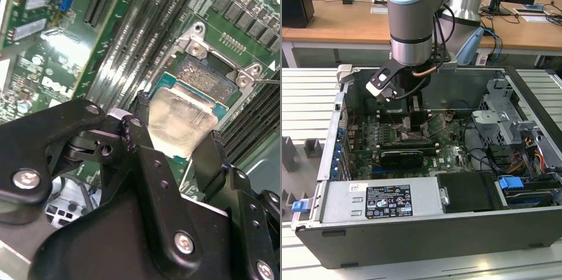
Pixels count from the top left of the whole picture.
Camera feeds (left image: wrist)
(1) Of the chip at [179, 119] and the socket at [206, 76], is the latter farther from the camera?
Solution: yes
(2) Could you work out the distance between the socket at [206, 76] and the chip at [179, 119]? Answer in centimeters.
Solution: ~6.4 centimeters
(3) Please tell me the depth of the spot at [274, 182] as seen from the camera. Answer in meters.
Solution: 0.198 meters.
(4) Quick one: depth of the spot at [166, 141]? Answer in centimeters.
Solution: It's roughly 15.2 centimeters from the lens.
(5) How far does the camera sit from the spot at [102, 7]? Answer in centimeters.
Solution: Around 16.5 centimeters.
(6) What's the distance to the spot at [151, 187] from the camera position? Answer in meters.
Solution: Maybe 0.074 meters.
